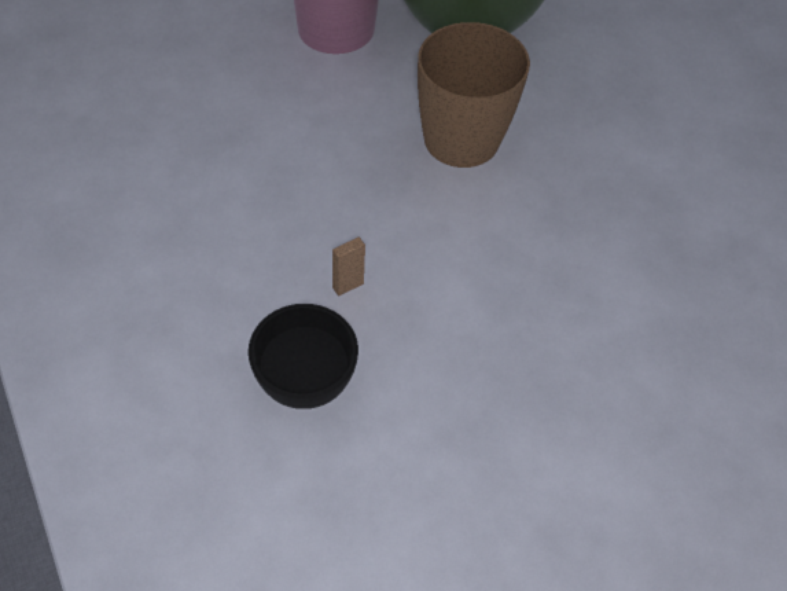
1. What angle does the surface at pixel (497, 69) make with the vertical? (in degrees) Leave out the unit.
7
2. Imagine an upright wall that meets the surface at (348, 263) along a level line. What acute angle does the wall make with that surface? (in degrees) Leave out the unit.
0
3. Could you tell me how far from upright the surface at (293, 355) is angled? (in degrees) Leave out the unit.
90
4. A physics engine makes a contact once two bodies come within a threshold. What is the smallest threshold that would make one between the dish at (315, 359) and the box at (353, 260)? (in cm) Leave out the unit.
2.8
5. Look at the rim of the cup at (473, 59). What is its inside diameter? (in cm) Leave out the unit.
8.6
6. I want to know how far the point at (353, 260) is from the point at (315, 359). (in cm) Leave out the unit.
8.1
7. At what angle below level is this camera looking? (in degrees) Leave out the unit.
56
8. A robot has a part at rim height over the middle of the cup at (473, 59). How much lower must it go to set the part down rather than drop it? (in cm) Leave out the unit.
8.9
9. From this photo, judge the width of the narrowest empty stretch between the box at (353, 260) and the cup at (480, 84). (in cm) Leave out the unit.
13.3
